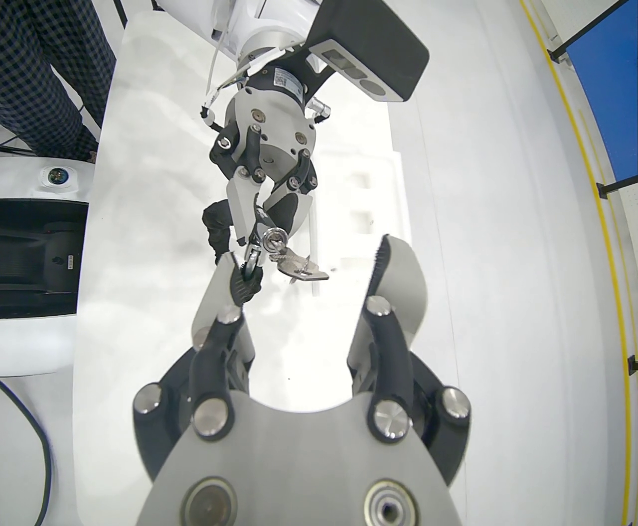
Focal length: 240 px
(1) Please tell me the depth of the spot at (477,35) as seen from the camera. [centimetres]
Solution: 168.7
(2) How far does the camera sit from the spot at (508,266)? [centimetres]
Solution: 135.8
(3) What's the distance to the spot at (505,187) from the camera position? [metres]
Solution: 1.466
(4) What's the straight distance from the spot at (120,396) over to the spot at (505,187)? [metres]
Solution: 2.006
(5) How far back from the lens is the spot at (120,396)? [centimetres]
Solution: 34.8
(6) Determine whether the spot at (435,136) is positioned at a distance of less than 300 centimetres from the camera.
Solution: yep
